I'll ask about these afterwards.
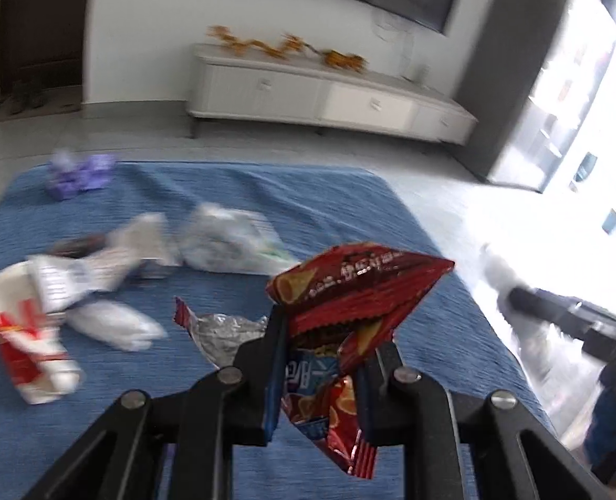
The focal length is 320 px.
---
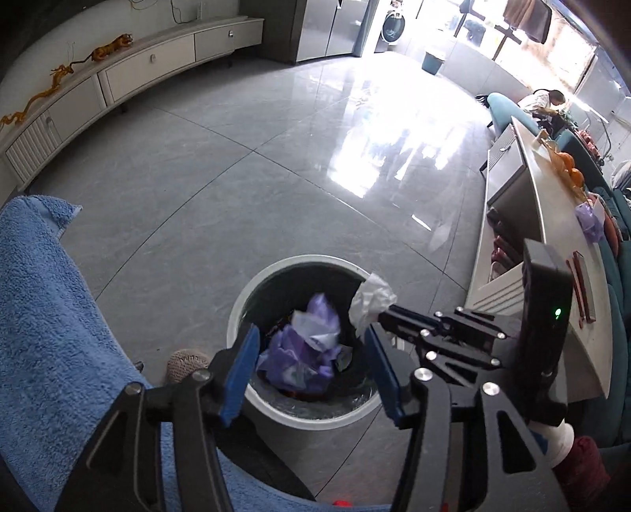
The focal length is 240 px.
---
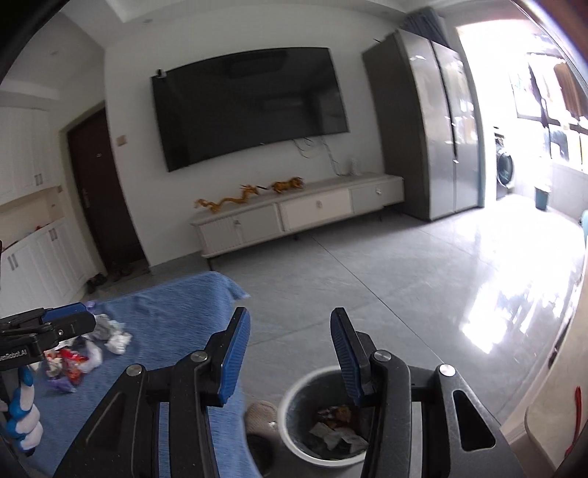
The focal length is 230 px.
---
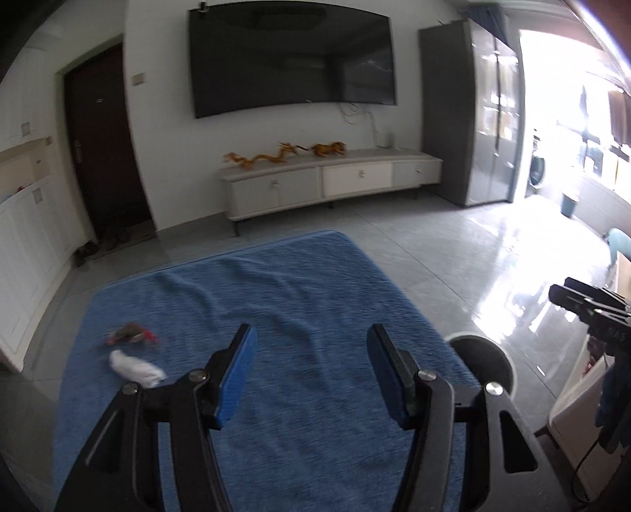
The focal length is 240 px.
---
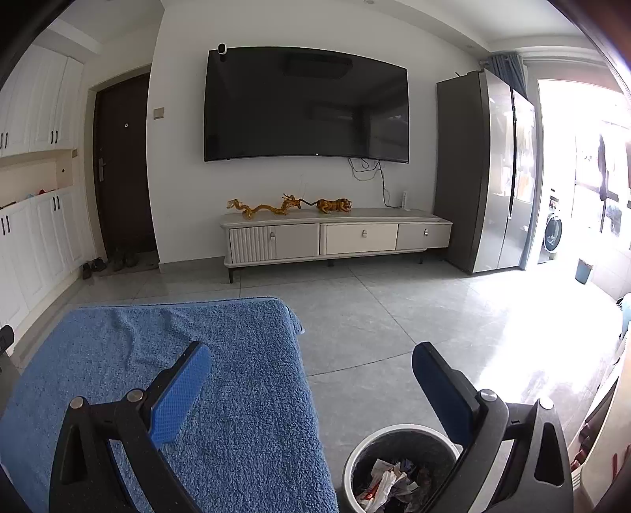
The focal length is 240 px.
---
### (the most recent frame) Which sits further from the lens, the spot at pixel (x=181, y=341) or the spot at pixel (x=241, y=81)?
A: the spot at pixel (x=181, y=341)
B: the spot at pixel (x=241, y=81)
B

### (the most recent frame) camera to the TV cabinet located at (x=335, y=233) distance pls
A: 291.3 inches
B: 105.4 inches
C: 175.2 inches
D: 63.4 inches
D

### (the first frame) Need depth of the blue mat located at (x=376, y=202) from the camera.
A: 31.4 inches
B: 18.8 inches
B

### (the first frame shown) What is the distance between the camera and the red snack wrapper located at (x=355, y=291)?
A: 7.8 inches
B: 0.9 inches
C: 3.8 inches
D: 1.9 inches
C

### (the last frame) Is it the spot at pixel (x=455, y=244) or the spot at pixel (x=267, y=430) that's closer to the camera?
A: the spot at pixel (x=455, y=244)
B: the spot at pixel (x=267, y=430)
B

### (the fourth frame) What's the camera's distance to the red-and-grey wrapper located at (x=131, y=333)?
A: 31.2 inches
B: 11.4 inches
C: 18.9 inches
B

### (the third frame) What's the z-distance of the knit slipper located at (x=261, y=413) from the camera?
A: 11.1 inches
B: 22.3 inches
B

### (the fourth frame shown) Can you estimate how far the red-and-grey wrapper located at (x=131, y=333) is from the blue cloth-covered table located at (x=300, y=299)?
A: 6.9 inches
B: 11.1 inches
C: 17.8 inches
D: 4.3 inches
B

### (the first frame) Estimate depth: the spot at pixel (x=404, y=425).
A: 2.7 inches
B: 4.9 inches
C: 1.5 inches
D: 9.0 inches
A

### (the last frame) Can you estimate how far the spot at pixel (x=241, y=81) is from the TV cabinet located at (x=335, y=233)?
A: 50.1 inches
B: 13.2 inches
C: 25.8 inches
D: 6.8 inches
A

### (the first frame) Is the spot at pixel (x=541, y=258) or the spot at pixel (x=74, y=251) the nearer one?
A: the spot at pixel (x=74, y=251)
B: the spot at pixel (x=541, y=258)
A

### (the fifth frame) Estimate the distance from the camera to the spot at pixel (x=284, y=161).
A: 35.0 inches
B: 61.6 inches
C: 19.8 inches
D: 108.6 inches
B

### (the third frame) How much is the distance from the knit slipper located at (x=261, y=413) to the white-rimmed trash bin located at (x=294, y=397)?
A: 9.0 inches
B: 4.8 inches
A

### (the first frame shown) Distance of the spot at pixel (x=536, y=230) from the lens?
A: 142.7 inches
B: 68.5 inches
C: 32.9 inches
B

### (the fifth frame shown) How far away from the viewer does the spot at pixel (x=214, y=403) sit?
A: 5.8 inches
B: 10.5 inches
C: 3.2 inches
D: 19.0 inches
B

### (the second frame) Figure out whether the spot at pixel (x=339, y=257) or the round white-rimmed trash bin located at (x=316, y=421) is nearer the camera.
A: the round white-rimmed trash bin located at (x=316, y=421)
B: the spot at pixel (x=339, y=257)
A

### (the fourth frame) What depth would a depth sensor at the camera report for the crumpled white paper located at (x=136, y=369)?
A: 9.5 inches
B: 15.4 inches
A

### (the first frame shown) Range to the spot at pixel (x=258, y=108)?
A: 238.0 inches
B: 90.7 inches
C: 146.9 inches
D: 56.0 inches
D

